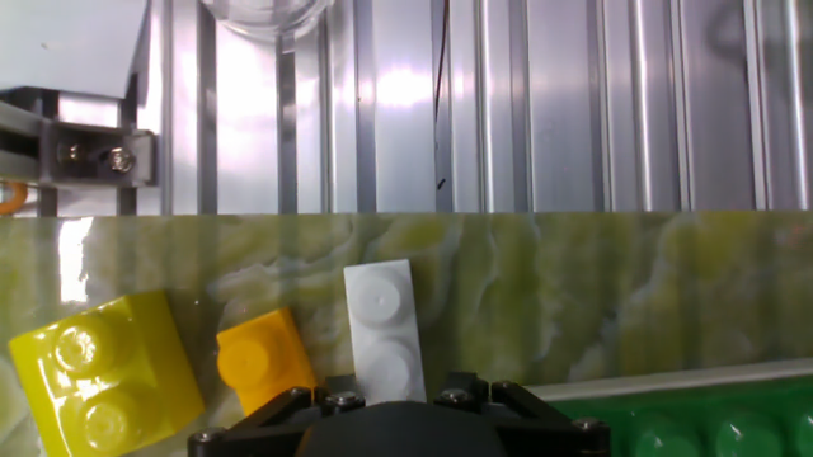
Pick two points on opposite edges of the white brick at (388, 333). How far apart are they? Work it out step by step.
Actual span ≈ 3.0 cm
Edges: (350, 338), (417, 330)
Span in the image = sqrt((417 - 350)^2 + (338 - 330)^2) = 67 px
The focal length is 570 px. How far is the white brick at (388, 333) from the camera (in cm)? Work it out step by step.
Distance from the camera = focal length * actual span / span in the image = 570 * 3.0 / 67 = 25.5 cm
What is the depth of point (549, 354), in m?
0.28
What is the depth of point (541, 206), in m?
0.29
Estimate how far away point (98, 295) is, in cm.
28.3
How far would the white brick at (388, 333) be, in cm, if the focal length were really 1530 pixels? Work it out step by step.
Distance from the camera = focal length * actual span / span in the image = 1530 * 3.0 / 67 = 68.5 cm
